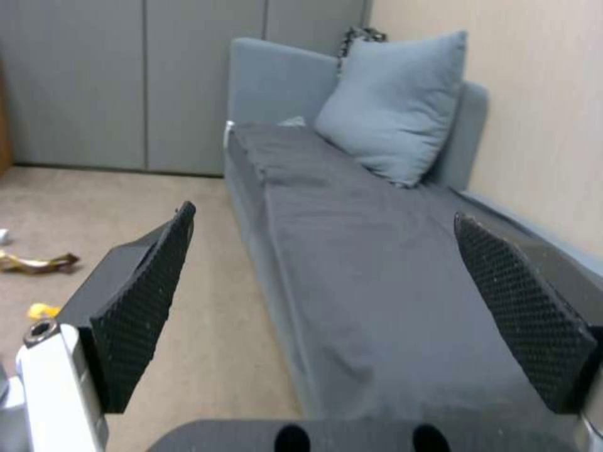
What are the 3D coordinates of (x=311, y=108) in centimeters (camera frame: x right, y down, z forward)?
(4.6, -45.8, 160.2)

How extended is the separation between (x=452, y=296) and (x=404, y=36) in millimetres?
1270

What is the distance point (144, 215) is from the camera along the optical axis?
122.9 cm

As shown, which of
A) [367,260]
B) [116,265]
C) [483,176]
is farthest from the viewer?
[483,176]

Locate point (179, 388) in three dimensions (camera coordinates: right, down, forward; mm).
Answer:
(-254, 254, 625)

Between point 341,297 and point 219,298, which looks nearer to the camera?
point 341,297

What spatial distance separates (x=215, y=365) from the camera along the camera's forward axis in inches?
27.00

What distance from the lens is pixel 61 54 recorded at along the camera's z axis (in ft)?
4.42

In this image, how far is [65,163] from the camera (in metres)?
1.46

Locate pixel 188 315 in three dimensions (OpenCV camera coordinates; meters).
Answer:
(-0.302, 0.180, 0.804)

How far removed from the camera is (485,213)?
3.054ft

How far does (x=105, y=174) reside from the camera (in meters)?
1.49

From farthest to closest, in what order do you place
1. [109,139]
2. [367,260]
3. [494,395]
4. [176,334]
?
[109,139]
[176,334]
[367,260]
[494,395]

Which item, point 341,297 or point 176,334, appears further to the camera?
point 176,334

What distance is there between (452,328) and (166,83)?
1.55m

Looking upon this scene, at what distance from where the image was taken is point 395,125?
1030 millimetres

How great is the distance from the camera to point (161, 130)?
157.2 centimetres

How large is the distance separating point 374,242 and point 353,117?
667 millimetres

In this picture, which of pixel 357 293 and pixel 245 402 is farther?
pixel 245 402

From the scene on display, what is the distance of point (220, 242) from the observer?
1.14 m

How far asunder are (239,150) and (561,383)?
3.368ft

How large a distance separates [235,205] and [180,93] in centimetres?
58.9

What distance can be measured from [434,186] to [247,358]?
77.3 cm
